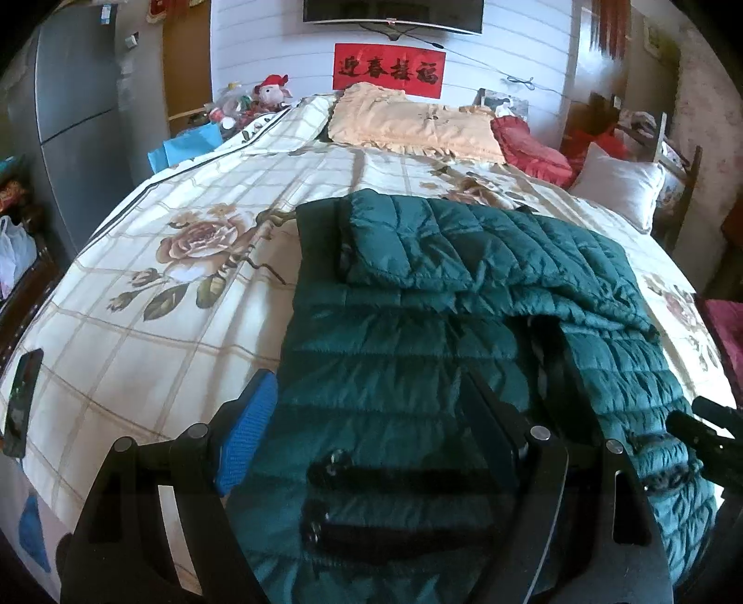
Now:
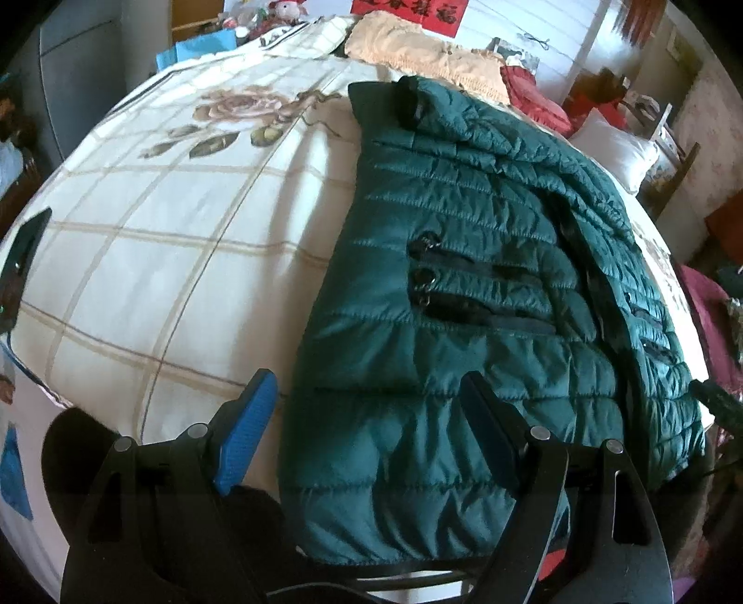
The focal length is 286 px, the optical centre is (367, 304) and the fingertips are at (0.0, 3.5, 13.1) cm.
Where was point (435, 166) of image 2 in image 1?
[370, 331]
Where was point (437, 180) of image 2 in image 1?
[367, 358]
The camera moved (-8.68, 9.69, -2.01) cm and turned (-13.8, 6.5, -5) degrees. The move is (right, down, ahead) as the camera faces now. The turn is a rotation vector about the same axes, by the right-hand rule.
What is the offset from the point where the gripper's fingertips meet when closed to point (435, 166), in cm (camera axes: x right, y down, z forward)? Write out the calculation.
Same point in image 1: (370, 331)
Lens distortion: too large to triangulate
Estimated depth ≈ 24.2 cm
Right of the camera ≈ 6.4 cm
Down from the camera ≈ -13.0 cm
From the fingertips = (right, down, depth) − fingertips = (6.4, -13.0, 24.2) − (0.0, 3.5, 13.1) = (6.4, -16.5, 11.1) cm
If I closed now, would that point be between the fingertips? no
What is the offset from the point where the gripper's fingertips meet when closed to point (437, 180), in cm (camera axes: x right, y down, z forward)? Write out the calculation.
Same point in image 1: (367, 358)
Lens distortion: too large to triangulate
Estimated depth ≈ 22.9 cm
Right of the camera ≈ 6.1 cm
Down from the camera ≈ -10.8 cm
From the fingertips = (right, down, depth) − fingertips = (6.1, -10.8, 22.9) − (0.0, 3.5, 13.1) = (6.1, -14.3, 9.8) cm
If I closed now, would that point be between the fingertips? no
